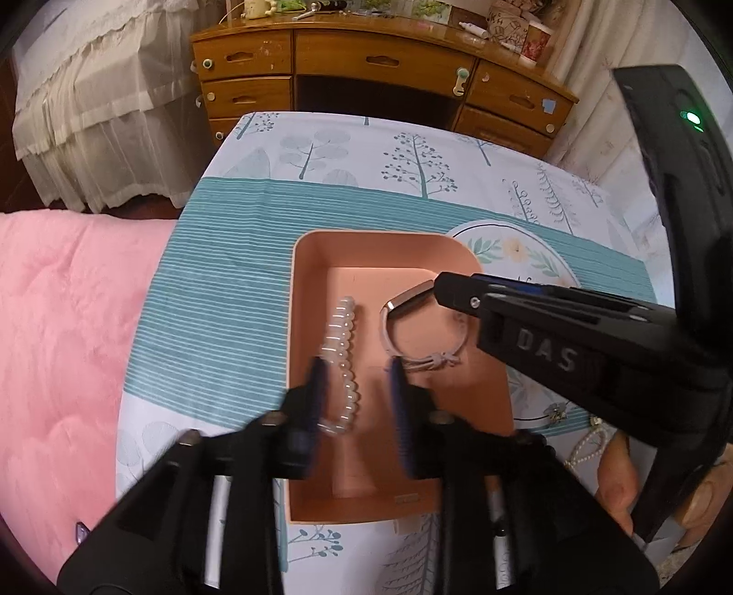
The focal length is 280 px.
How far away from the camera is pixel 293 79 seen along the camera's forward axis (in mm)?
647

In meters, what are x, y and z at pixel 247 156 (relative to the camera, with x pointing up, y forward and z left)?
(0.151, 0.281, 0.129)

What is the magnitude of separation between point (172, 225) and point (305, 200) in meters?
0.301

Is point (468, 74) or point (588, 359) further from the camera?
point (468, 74)

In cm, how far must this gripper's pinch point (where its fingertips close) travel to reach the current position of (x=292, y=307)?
5.2

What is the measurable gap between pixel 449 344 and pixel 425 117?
77.3 cm

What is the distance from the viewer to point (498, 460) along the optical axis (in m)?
0.063

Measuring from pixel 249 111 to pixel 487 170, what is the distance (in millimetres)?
801

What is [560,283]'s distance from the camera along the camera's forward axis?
243 millimetres

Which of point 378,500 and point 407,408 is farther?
point 378,500

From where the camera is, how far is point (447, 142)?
331mm

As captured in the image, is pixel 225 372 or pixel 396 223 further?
pixel 396 223

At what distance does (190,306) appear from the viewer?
197mm

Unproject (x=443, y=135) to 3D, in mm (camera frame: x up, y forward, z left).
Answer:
(213, 339, -117)

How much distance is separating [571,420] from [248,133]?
476 mm

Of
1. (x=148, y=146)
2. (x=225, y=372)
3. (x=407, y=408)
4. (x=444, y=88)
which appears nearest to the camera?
(x=407, y=408)

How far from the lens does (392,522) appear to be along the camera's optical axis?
140 mm

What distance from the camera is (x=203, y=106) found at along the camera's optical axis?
0.737 meters

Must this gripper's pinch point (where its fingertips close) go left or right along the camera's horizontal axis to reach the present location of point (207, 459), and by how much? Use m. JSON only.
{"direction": "left", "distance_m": 0.046}

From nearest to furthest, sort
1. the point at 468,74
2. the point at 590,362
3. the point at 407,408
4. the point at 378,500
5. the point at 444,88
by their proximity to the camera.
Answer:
the point at 590,362
the point at 407,408
the point at 378,500
the point at 468,74
the point at 444,88

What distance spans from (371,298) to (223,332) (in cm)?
11.6

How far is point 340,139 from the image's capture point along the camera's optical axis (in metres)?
0.306

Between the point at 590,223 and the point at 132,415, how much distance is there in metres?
0.573

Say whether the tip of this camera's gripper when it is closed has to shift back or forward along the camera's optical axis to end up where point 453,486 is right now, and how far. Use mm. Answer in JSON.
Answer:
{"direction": "back", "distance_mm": 81}

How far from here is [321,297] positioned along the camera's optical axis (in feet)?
0.681

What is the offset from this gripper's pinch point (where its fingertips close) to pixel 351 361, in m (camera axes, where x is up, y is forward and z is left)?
(-0.016, 0.060, 0.005)

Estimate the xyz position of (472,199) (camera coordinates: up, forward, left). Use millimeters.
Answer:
(97, 281, -124)
